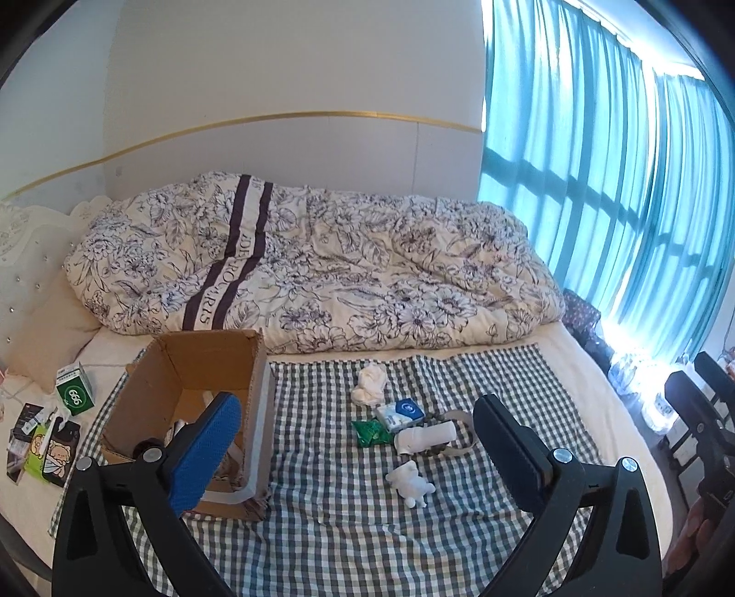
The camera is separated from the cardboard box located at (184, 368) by 46.8cm.
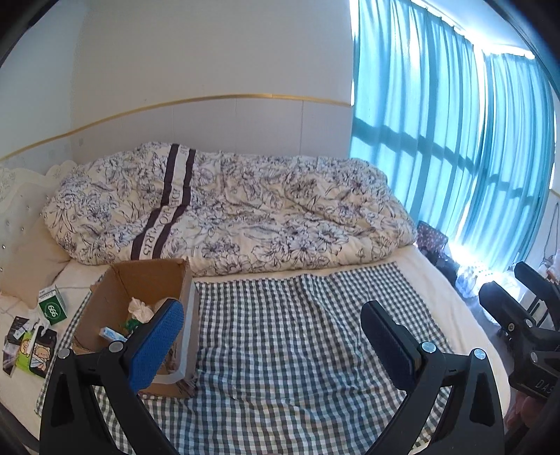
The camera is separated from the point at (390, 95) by 107.8cm.
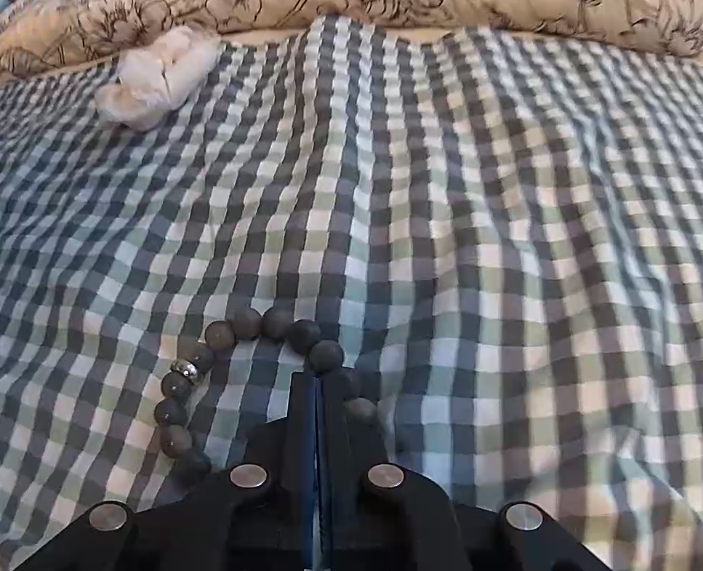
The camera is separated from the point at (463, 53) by 25.8cm.
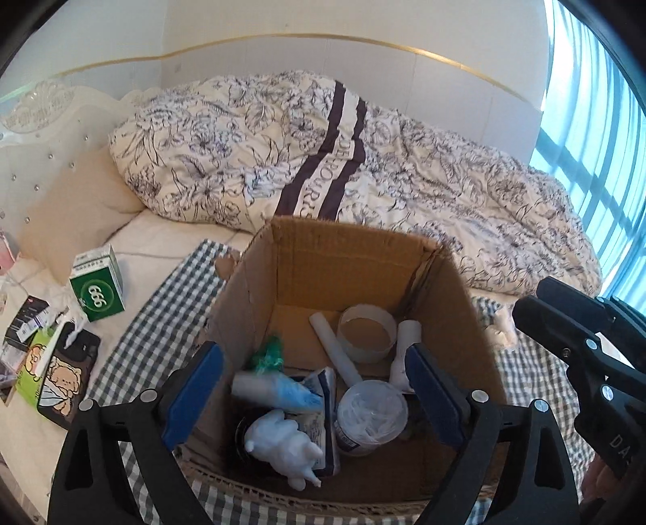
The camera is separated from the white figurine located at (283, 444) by 15.9cm.
